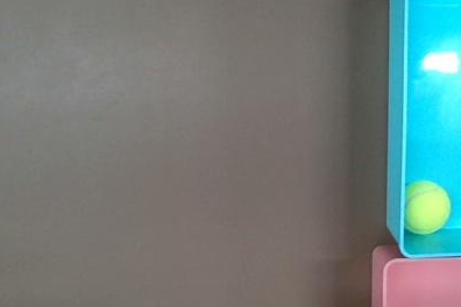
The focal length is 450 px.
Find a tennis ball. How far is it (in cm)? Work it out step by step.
Pixel: (426, 200)
Opposite edges: (427, 180), (427, 233)
Size in pixels = 233 - 180 = 53 px
Physical size ≈ 6.4 cm
Distance = focal length · physical size / size in pixels = 450 · 6.4 / 53 = 54.3 cm
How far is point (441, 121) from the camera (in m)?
0.574
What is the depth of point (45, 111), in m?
0.569
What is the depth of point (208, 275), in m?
0.605
